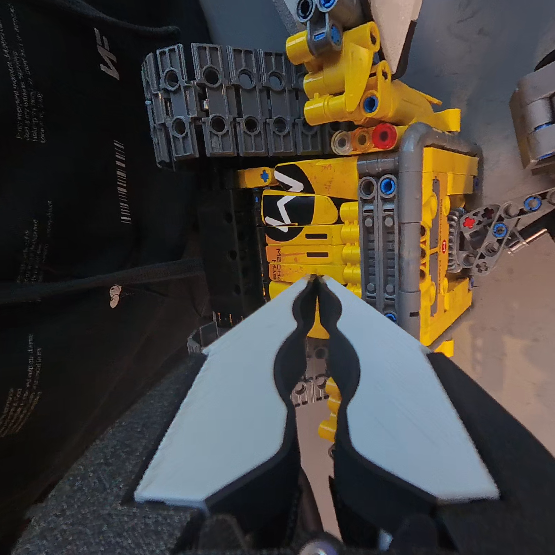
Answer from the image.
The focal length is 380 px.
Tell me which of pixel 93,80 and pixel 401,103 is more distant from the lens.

Pixel 93,80

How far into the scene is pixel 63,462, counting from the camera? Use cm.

29.7 cm

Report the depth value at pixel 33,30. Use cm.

22.8 cm

